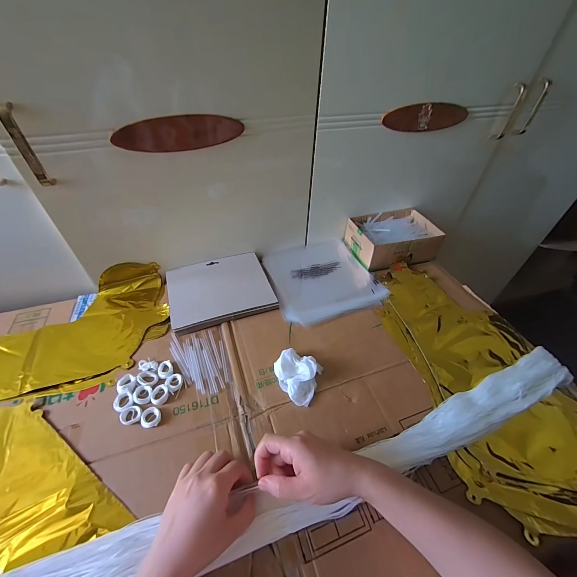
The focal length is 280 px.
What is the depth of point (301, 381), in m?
0.411
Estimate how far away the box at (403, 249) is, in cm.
66.5
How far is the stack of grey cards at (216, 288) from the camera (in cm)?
55.2
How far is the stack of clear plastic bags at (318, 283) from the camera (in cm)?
61.0
